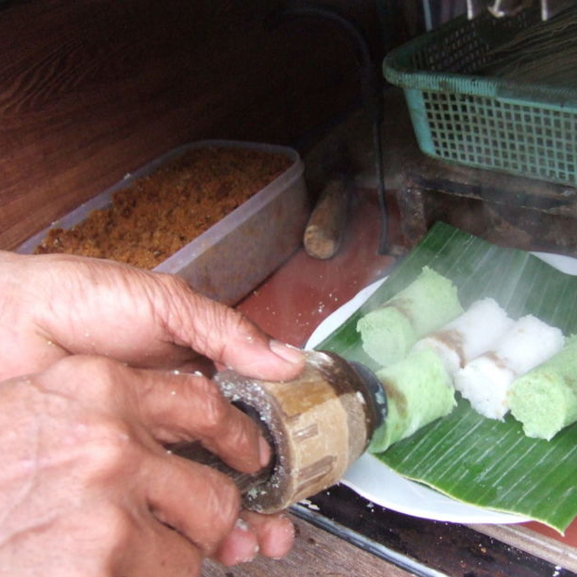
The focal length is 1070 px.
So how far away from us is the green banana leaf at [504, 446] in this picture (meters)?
0.577m
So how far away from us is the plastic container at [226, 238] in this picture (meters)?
0.753m
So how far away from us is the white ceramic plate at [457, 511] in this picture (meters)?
0.535m
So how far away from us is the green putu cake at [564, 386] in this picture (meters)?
0.569m
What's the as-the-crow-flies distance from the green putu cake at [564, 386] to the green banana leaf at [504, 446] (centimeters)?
4.6cm
